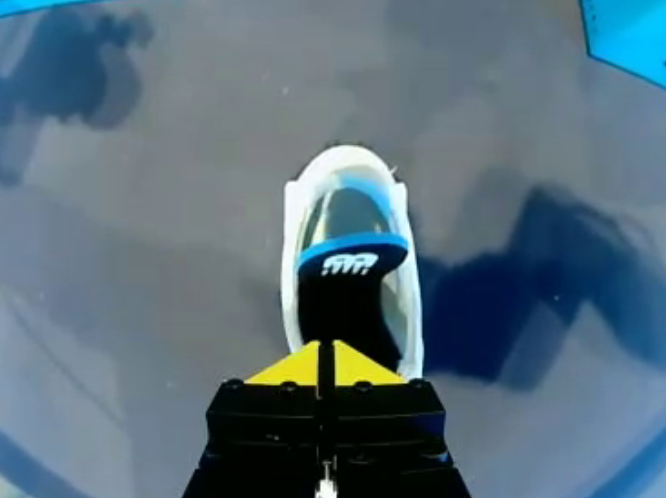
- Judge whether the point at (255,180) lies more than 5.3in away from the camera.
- yes
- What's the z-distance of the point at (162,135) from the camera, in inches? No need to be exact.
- 12in
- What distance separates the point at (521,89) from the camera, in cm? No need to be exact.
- 29cm
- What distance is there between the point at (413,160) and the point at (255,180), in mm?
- 128mm
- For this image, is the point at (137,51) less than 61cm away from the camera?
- yes
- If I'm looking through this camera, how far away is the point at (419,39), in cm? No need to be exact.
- 29cm
